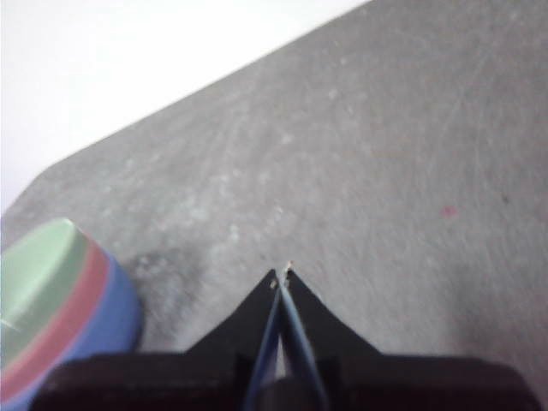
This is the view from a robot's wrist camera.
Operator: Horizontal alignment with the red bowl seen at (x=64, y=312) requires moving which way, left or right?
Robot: left
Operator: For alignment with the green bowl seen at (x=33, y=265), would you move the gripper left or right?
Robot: My answer: left.
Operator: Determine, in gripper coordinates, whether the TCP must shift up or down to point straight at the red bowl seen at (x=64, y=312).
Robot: It's down.
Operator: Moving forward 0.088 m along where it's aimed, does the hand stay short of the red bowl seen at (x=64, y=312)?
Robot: Yes
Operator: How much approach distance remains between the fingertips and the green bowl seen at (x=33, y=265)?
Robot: Around 18.5 cm forward.
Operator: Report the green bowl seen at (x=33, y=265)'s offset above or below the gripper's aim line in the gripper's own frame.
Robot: Shift 10.2 cm down.
